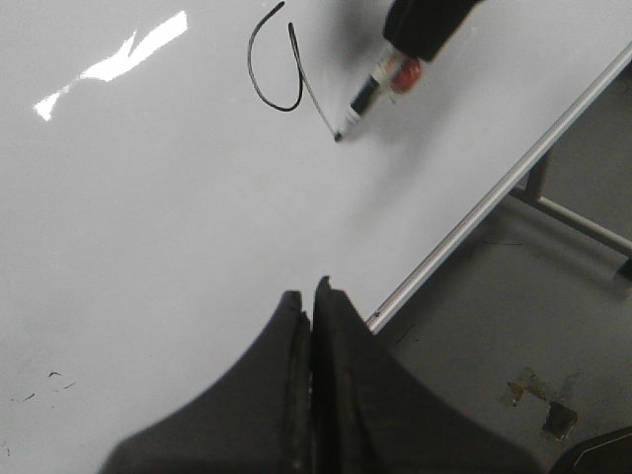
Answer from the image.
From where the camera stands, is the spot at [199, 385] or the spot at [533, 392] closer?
The spot at [199, 385] is nearer.
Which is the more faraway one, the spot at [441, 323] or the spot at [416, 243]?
The spot at [441, 323] is further away.
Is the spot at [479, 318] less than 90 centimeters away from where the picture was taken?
No
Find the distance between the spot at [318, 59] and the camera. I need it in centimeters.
About 37.3 centimeters from the camera.
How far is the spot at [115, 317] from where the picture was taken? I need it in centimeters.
Somewhere near 32.5 centimeters.
